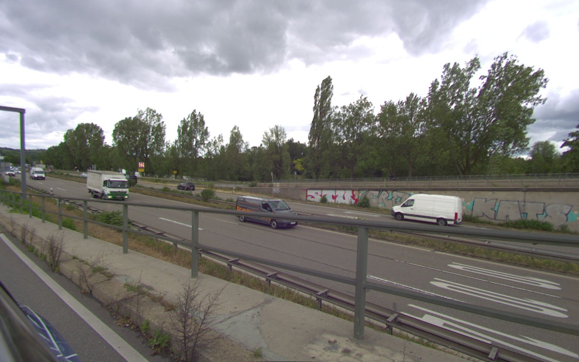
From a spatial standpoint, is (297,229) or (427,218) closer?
(297,229)

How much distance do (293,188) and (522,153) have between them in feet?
96.3

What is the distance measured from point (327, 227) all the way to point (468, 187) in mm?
21753

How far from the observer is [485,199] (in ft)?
92.5

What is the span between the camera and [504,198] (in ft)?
89.3

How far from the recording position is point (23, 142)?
2412cm

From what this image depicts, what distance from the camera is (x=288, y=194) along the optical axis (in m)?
44.4

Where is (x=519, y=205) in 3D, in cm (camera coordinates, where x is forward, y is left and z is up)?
(2653, -2065, -218)

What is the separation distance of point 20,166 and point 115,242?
15464 millimetres

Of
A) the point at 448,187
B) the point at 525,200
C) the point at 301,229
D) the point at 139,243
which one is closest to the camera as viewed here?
the point at 139,243

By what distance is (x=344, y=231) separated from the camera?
20860mm

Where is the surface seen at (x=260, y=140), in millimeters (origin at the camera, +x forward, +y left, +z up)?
(64015, 5315, 8123)

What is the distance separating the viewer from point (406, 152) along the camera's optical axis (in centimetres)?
4213

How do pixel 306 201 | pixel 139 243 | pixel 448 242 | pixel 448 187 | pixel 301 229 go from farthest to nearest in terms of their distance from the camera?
pixel 306 201
pixel 448 187
pixel 301 229
pixel 448 242
pixel 139 243

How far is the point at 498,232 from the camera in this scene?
2447 cm

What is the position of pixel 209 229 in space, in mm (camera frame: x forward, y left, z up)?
(20306, 5116, -3261)

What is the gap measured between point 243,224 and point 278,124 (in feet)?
143

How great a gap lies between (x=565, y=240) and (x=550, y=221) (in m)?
4.16

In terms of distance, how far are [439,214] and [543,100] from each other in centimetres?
2817

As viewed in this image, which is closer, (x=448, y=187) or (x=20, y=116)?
(x=20, y=116)

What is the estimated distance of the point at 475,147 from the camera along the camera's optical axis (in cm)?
4742

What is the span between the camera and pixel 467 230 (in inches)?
963

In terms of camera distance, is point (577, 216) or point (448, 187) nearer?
point (577, 216)
